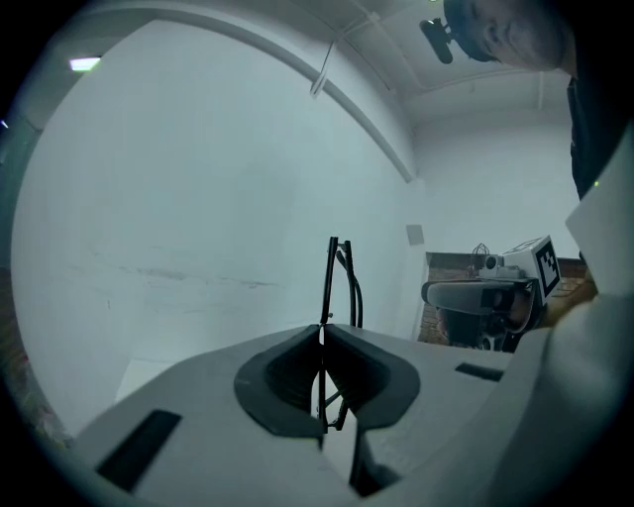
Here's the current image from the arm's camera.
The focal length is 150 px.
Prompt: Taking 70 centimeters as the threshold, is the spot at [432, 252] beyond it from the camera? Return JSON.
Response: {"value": true}

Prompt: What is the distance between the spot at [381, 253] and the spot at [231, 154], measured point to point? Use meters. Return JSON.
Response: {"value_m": 1.007}

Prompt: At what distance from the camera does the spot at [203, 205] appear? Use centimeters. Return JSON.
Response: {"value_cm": 36.4}

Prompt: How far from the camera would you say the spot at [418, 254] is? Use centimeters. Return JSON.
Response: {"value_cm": 131.6}

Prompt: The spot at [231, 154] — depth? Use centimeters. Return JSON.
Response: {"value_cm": 39.4}

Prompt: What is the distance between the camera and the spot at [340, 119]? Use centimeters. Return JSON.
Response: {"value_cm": 69.8}

